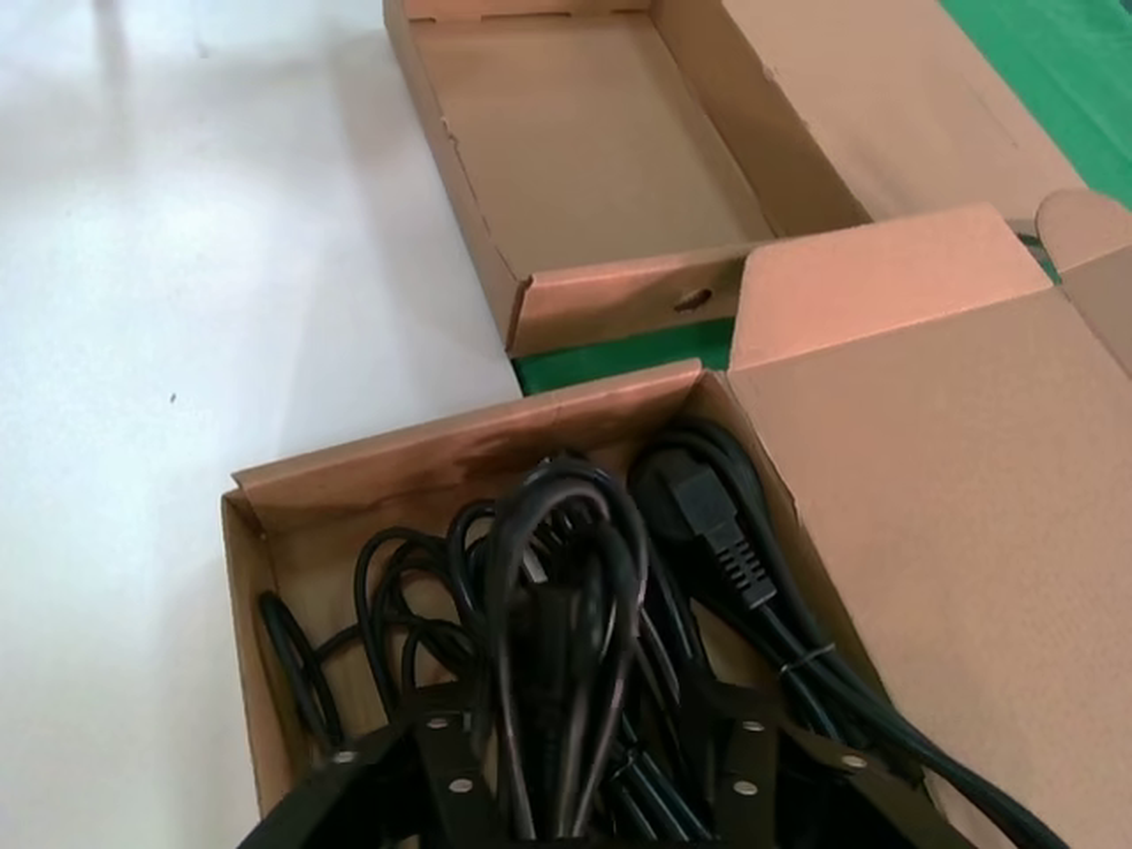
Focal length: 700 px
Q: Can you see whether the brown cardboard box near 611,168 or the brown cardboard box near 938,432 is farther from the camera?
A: The brown cardboard box near 611,168 is more distant.
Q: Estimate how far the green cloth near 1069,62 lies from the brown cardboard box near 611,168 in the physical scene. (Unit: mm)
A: My estimate is 404 millimeters.
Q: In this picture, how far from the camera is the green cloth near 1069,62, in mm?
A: Somewhere near 521 millimeters.
